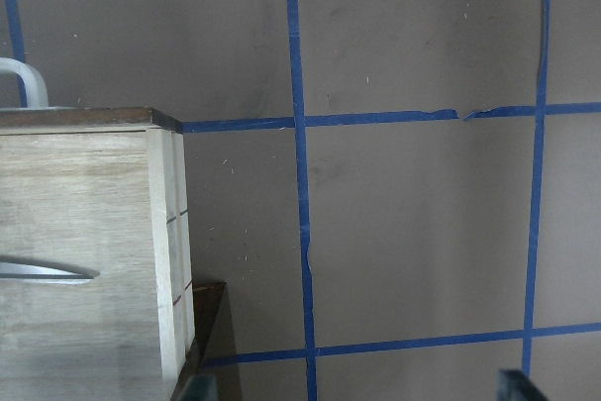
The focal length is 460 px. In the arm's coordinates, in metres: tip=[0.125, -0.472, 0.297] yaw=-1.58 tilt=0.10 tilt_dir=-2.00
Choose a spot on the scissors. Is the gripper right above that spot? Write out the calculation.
Scissors: pixel (16, 270)
Going straight down, the gripper lands at: (306, 230)
Offset right in the image: about -0.209 m
Offset up in the image: about 0.001 m
Image right, in the arm's axes = (cos(yaw), sin(yaw)) = (cos(-1.58), sin(-1.58)) = (-0.009, -1.000)
Image up, in the arm's axes = (-sin(yaw), cos(yaw)) = (1.000, -0.009)
Move = offset right * image right + offset up * image up = -0.209 * (-0.009, -1.000) + 0.001 * (1.000, -0.009) = (0.003, 0.209) m
New position = tip + move = (0.125, -0.472) + (0.003, 0.209) = (0.128, -0.263) m
Length of the move = sqrt(0.003^2 + 0.209^2) = 0.209 m
Lined up (within 0.02 m)? 0.209 >= 0.02, so no
